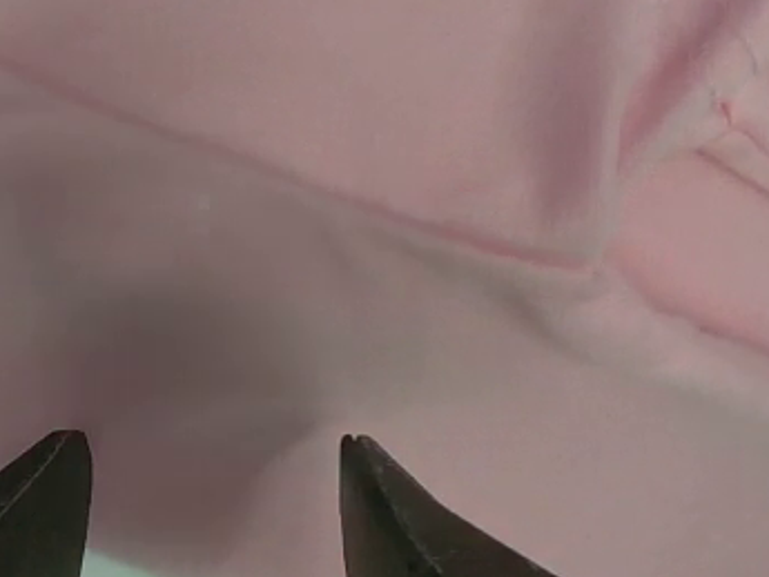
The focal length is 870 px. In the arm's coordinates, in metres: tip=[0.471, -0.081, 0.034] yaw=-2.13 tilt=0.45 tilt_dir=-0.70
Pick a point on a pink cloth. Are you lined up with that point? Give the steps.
Pink cloth: pixel (224, 119)
Going straight down, the gripper lands at: (209, 405)
Offset right in the picture ≈ 0.003 m
Offset up in the picture ≈ 0.053 m
Picture right, in the arm's axes = (cos(yaw), sin(yaw)) = (cos(-2.13), sin(-2.13)) = (-0.531, -0.848)
Picture up, in the arm's axes = (-sin(yaw), cos(yaw)) = (0.848, -0.531)
Move = offset right × picture right + offset up × picture up = 0.003 × (-0.531, -0.848) + 0.053 × (0.848, -0.531) = (0.043, -0.031) m
Target = tip + move = (0.471, -0.081) + (0.043, -0.031) = (0.514, -0.112) m
Distance to move = √(0.043² + (-0.031)²) = 0.053 m
Lined up (within 0.02 m)? 0.053 ≥ 0.02, so no
